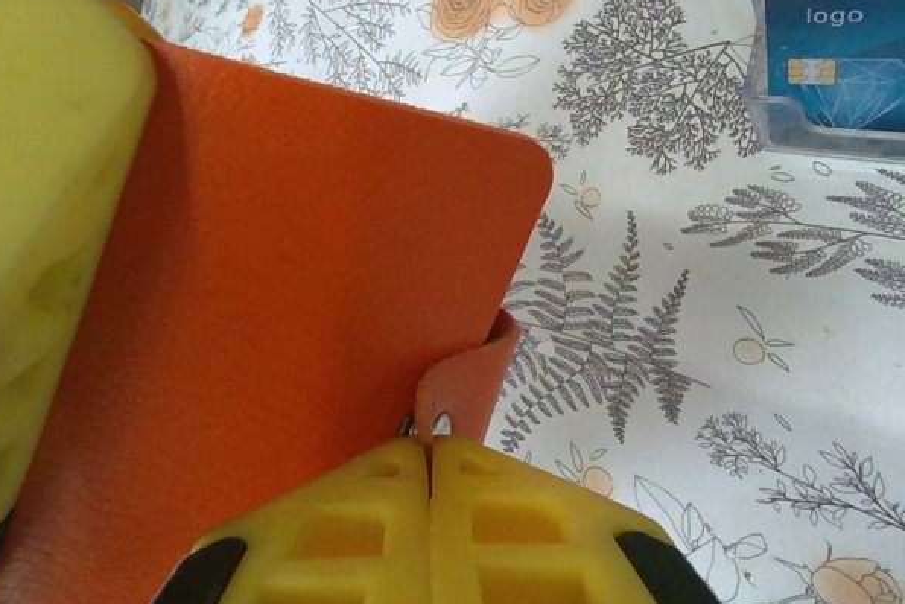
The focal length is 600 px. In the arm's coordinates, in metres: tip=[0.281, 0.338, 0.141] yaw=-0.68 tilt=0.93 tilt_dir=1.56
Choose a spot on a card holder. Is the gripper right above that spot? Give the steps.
Card holder: pixel (297, 335)
Going straight down, the gripper lands at: (682, 425)
Offset right in the image ≈ -0.001 m
Offset up in the image ≈ 0.020 m
Image right, in the arm's axes = (cos(yaw), sin(yaw)) = (cos(-0.68), sin(-0.68)) = (0.778, -0.629)
Image up, in the arm's axes = (-sin(yaw), cos(yaw)) = (0.629, 0.778)
Move = offset right × image right + offset up × image up = -0.001 × (0.778, -0.629) + 0.020 × (0.629, 0.778) = (0.012, 0.016) m
Goal = tip + move = (0.281, 0.338) + (0.012, 0.016) = (0.293, 0.354) m
Length of the move = √(0.012² + 0.016²) = 0.02000 m
Lined up (within 0.02 m)? 0.02000 ≥ 0.02, so no
